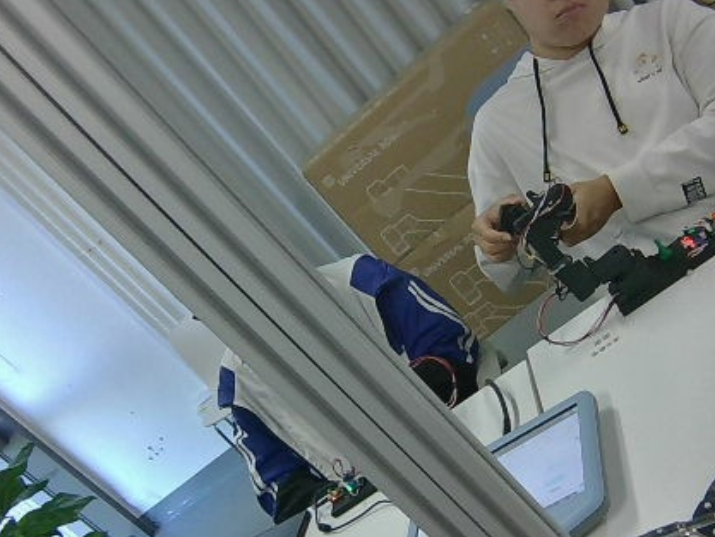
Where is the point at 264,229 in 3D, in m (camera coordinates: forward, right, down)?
(0.437, -0.050, -0.021)

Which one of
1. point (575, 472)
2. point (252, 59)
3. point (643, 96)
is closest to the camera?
point (575, 472)

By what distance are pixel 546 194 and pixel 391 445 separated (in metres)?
0.746

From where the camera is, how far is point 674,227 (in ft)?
4.197

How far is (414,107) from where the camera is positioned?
285.5 cm

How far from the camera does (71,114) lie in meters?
0.408

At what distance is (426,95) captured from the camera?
2847 mm

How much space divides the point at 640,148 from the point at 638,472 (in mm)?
682

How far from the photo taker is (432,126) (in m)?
2.873

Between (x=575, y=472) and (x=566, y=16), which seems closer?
(x=575, y=472)

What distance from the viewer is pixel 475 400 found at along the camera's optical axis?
4.012 ft

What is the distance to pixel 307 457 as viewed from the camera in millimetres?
1605

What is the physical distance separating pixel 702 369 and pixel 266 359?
64.1cm

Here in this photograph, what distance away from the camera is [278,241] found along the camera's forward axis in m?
0.442

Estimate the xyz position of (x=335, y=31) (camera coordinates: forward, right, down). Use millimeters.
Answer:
(3175, -83, -917)

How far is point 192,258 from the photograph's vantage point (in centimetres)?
43.1

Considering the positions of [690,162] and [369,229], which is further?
[369,229]

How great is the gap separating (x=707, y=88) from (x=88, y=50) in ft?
3.894

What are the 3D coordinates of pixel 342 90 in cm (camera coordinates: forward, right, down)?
(324.2, -5.8, -70.9)

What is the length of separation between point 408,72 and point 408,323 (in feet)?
5.115

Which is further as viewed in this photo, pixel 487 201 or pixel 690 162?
pixel 487 201

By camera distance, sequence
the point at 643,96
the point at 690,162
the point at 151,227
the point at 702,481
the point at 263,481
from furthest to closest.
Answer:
1. the point at 263,481
2. the point at 643,96
3. the point at 690,162
4. the point at 702,481
5. the point at 151,227

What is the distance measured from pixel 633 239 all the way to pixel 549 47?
14.59 inches
